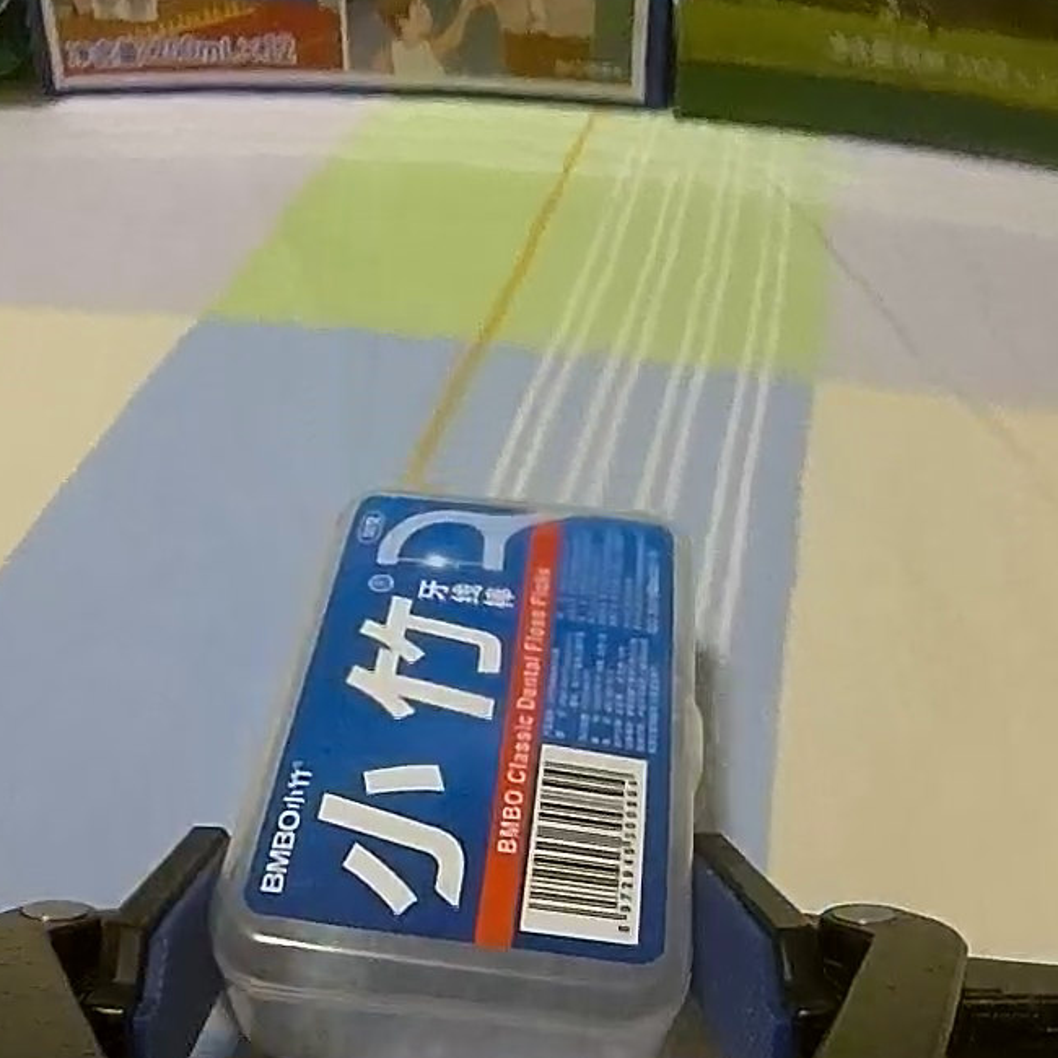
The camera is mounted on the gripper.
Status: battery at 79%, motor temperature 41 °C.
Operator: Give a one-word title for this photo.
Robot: Grasping
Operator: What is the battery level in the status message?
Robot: The battery level is 79%.
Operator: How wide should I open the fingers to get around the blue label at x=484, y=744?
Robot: 4.3 cm
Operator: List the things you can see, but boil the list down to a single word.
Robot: Packages
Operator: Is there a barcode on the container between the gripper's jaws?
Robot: Yes, there is.
